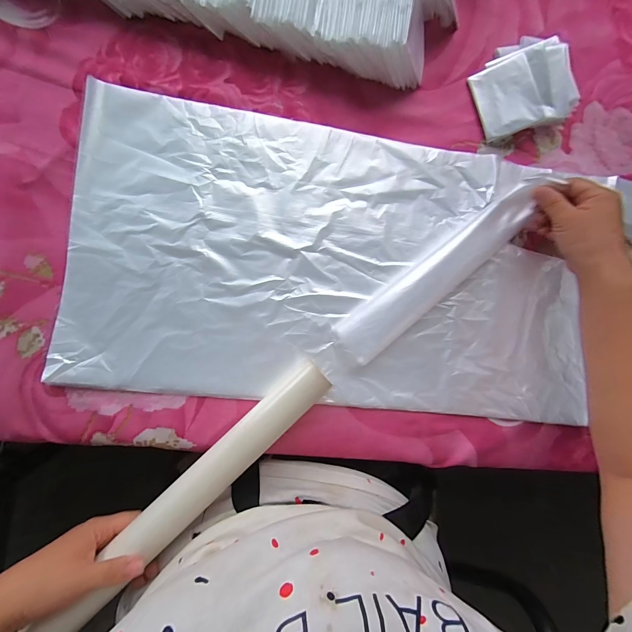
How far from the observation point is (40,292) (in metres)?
0.31

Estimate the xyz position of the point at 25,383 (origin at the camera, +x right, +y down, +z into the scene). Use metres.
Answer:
(-0.285, 0.066, 0.301)

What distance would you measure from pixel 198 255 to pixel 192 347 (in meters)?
0.10

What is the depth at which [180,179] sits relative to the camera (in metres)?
0.32

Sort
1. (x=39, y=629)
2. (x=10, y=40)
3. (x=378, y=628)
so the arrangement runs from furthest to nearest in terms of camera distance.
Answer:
(x=10, y=40)
(x=39, y=629)
(x=378, y=628)

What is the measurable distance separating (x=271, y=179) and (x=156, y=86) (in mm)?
153

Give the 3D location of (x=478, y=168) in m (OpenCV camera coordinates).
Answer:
(0.190, -0.172, 0.359)

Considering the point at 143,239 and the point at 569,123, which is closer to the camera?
the point at 143,239

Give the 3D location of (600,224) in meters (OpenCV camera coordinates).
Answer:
(0.278, -0.089, 0.299)

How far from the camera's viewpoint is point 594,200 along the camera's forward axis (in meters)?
0.31

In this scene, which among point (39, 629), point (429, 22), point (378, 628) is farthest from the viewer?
point (429, 22)

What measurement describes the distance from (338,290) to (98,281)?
24.7 centimetres

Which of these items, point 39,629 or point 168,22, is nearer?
point 39,629

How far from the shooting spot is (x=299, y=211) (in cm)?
34.0

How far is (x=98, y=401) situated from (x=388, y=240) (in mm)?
352

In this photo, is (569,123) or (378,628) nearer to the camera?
(378,628)

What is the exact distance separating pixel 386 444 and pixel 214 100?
0.43 meters

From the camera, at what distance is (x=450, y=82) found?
0.37 m

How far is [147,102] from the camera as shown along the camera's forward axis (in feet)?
1.04

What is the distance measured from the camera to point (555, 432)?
1.194 feet

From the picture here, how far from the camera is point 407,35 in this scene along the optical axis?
1.031 feet

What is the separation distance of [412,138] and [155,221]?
1.007ft

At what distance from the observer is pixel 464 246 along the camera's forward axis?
33.7 cm
